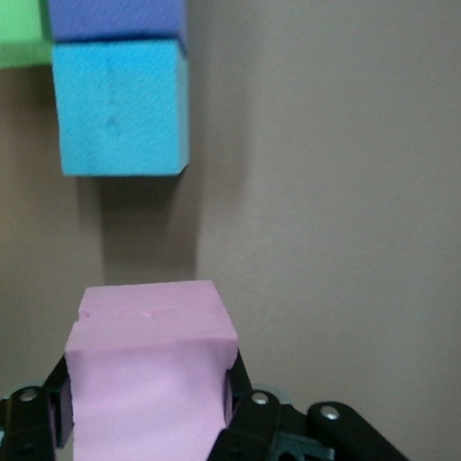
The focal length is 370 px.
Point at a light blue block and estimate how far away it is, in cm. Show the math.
Location: (120, 90)
Edges: (119, 42), (123, 175)
Span in the image = sqrt((123 - 119)^2 + (175 - 42)^2) = 133 px
True span ≈ 6.0 cm
Distance = focal length * true span / span in the image = 370 * 6.0 / 133 = 16.7 cm
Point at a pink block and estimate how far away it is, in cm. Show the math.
Location: (152, 348)
Edges: (68, 370), (225, 370)
Span in the image = 225 - 68 = 157 px
True span ≈ 5.5 cm
Distance = focal length * true span / span in the image = 370 * 5.5 / 157 = 13.0 cm
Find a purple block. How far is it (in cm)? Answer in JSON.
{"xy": [77, 19], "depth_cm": 16.6}
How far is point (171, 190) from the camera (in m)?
0.24
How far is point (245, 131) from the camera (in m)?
0.23
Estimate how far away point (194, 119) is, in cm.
22.7
